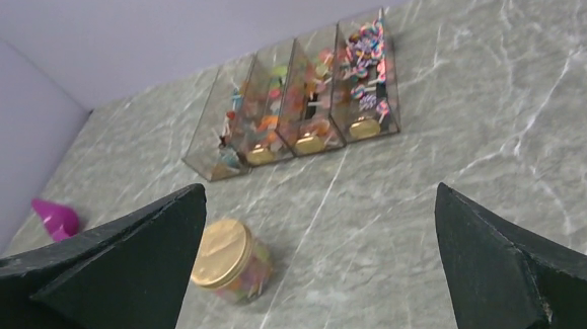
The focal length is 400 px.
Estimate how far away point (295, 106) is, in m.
0.627
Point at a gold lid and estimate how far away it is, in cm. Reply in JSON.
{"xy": [226, 243], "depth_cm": 45.2}
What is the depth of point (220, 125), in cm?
72.7
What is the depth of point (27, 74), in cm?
92.6
